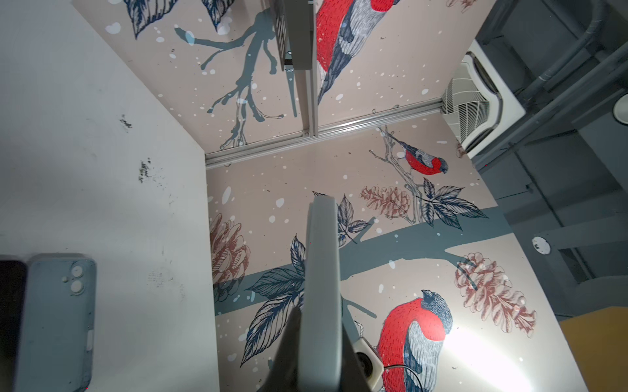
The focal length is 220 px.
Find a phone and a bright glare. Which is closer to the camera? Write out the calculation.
Phone: pixel (55, 349), depth ≈ 25.0 cm
Bright glare: pixel (482, 358), depth ≈ 60.0 cm
Compare the depths: 25.0 < 60.0
Closer to the camera: phone
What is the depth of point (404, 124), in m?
0.88
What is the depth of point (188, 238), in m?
0.58
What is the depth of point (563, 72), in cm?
155.9
